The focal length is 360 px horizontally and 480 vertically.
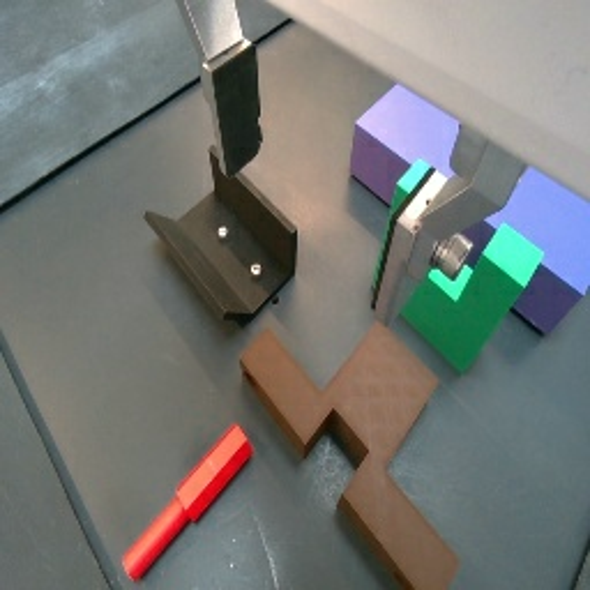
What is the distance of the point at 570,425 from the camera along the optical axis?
0.952 ft

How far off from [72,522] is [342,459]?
7.75 inches

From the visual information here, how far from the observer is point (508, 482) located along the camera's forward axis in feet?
0.891

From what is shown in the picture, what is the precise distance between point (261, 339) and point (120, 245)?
18.4 centimetres

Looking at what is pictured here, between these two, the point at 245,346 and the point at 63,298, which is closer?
the point at 245,346

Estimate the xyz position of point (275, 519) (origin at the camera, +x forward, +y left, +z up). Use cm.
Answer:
(26.1, 0.9, -12.3)

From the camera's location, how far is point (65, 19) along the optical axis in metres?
0.411

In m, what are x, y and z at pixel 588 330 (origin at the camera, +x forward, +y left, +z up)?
(0.327, -0.276, -0.025)

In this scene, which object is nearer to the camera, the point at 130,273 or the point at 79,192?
the point at 130,273

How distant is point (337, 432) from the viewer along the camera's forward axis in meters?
0.282

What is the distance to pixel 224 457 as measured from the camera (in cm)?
26.0

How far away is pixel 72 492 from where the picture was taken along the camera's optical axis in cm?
26.9

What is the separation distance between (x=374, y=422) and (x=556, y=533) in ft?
0.472

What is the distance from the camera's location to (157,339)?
32.4cm

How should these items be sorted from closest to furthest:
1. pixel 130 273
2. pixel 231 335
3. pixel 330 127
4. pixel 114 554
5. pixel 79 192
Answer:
1. pixel 114 554
2. pixel 231 335
3. pixel 130 273
4. pixel 79 192
5. pixel 330 127

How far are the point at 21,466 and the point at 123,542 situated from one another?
8.3 centimetres

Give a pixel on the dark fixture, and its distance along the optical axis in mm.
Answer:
(227,250), 359 mm

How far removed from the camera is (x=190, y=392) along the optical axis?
0.302 metres
